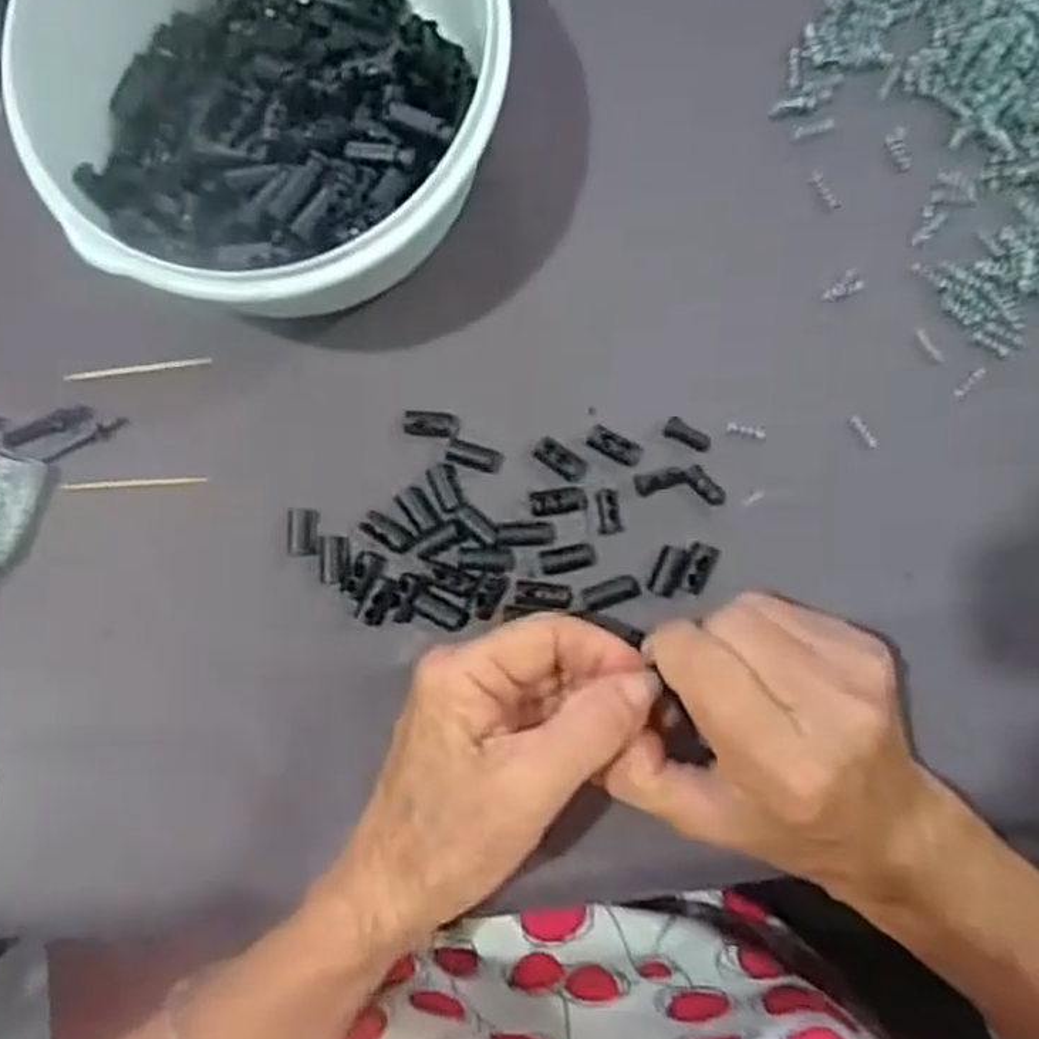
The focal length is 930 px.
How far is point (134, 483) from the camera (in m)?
0.368
